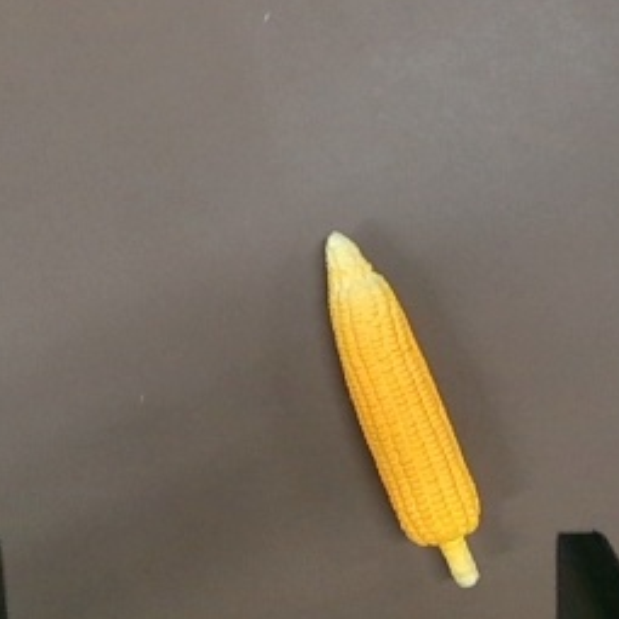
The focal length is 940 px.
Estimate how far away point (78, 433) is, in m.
0.555
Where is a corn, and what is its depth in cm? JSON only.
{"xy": [404, 406], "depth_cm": 51.0}
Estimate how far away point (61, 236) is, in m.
0.553
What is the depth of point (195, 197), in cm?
55.2
